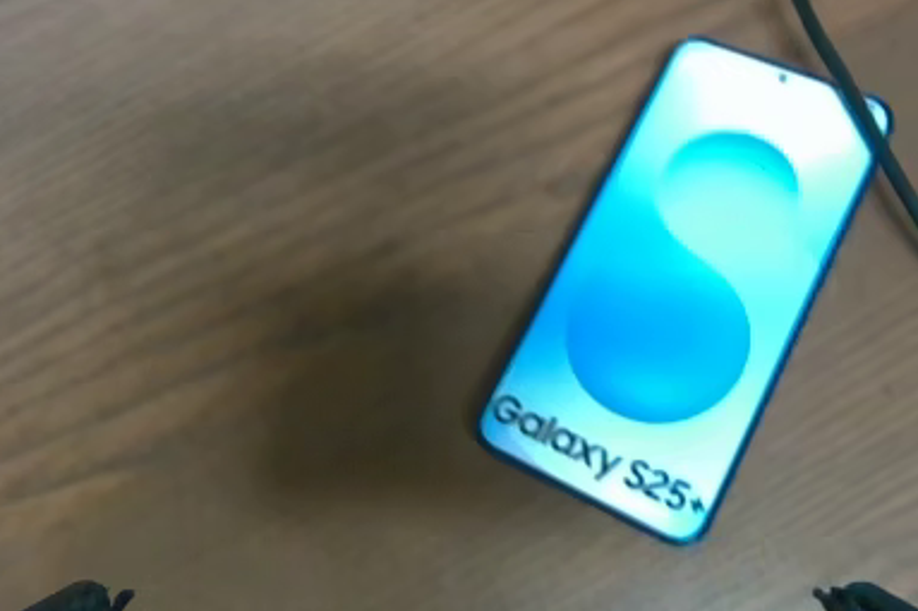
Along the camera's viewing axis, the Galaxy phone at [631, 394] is 23 centimetres out.
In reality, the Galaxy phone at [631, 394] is 7 centimetres wide.
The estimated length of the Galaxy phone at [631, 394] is 15 centimetres.
